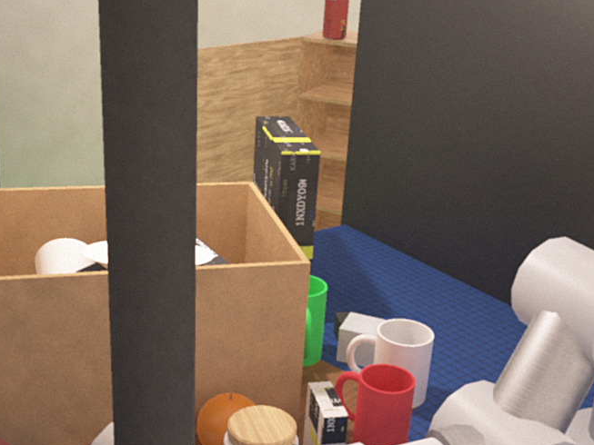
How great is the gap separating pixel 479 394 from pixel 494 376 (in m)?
0.352

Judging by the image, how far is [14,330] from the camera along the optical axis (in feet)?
2.951

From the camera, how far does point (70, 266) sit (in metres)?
1.089

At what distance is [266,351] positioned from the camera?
39.25 inches

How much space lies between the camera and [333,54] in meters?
2.711

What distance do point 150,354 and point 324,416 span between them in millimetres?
357

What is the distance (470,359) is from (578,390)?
402mm

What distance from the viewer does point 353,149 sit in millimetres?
1661

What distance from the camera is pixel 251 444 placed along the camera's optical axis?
31.89 inches

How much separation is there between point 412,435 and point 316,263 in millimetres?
529

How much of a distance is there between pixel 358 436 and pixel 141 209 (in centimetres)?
53.7

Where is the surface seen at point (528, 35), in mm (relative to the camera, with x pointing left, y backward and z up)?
(-356, -1291, 287)

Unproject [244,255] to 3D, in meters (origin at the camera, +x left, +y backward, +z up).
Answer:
(0.080, -1.269, -0.050)

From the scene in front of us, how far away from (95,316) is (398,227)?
79.9cm

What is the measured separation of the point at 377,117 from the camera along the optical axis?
5.220 ft

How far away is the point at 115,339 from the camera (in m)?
0.607

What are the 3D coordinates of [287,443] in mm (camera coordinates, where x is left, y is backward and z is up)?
(9, -822, -218)

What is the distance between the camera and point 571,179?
1274 millimetres
